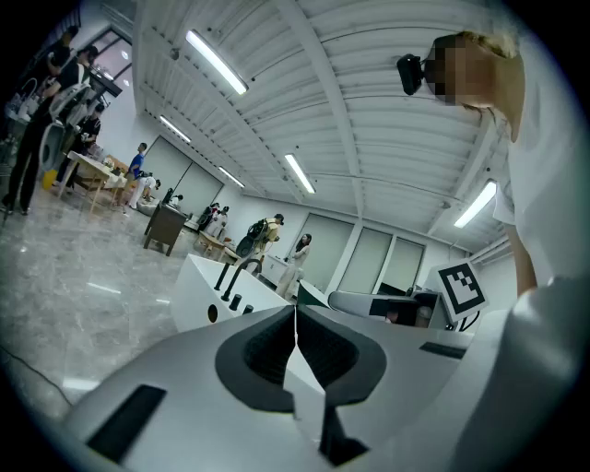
When the point at (x=324, y=207) and the point at (x=416, y=281) are compared by camera distance, the farther is the point at (x=324, y=207).
The nearer to the camera, of the point at (x=235, y=196) and the point at (x=370, y=233), is the point at (x=370, y=233).
Between the point at (x=324, y=198) and the point at (x=258, y=192), the lens is nearest to the point at (x=324, y=198).
The vector from the point at (x=321, y=251) to the point at (x=235, y=196) has a length of 461 cm.
Measured from the camera, the point at (x=321, y=251) is 396 cm away.
